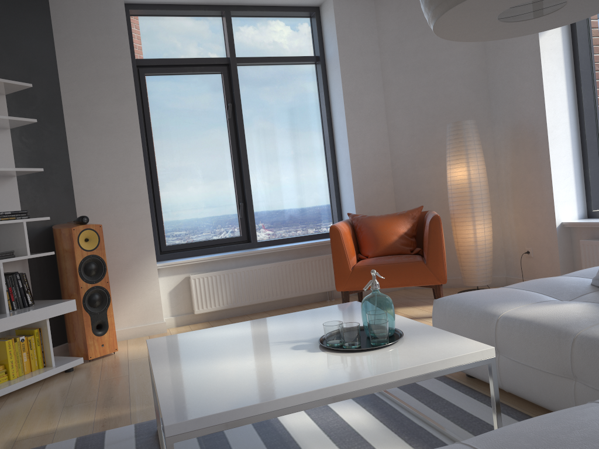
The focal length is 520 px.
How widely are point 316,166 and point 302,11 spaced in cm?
159

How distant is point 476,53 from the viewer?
15.9ft

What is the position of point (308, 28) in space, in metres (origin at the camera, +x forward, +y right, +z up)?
(5.48, 0.10, 2.07)

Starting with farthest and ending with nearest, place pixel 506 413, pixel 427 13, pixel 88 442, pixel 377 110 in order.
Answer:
pixel 377 110
pixel 88 442
pixel 506 413
pixel 427 13

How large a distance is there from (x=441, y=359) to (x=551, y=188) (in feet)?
10.2

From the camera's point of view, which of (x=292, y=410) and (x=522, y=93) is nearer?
(x=292, y=410)

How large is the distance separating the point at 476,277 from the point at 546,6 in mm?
3169

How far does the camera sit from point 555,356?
78.3 inches

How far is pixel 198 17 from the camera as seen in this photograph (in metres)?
5.10

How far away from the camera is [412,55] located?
5087 millimetres

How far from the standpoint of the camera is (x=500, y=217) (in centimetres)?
487

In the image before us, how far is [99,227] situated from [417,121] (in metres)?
3.11

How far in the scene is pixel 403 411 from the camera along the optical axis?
234 cm

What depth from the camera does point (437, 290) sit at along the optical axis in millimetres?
4028

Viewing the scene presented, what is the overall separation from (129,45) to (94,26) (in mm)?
445

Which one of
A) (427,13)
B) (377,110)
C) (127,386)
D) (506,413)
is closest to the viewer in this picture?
(427,13)

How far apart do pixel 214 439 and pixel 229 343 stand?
1.49 feet

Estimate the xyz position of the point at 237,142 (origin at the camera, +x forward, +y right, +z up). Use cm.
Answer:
(521, -62, 82)

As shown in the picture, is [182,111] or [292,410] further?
[182,111]

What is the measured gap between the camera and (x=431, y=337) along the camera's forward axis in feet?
6.37

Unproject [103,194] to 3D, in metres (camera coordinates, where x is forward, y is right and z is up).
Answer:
(4.39, -1.66, 0.25)

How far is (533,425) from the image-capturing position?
1207 mm

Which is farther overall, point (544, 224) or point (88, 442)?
point (544, 224)
